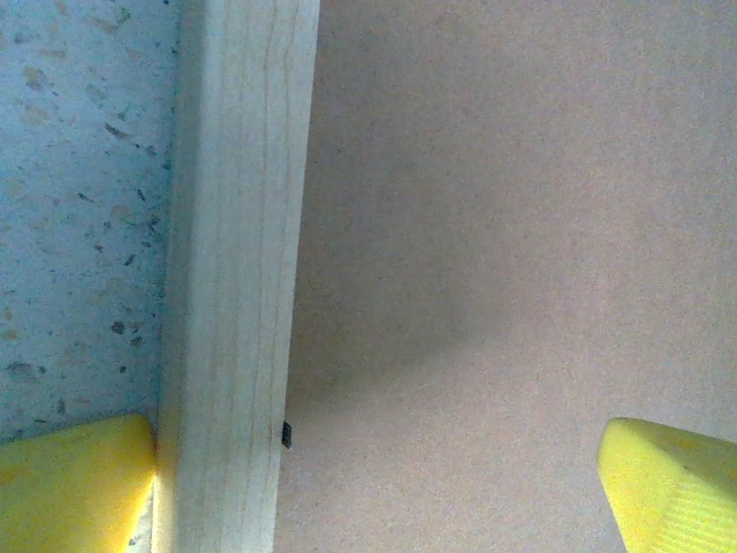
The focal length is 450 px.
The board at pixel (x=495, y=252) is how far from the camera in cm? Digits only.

13.6

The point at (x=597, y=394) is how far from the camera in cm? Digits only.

18.6

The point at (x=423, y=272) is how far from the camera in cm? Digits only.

11.4

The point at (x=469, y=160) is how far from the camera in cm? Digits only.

11.6

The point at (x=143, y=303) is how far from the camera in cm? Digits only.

8.9

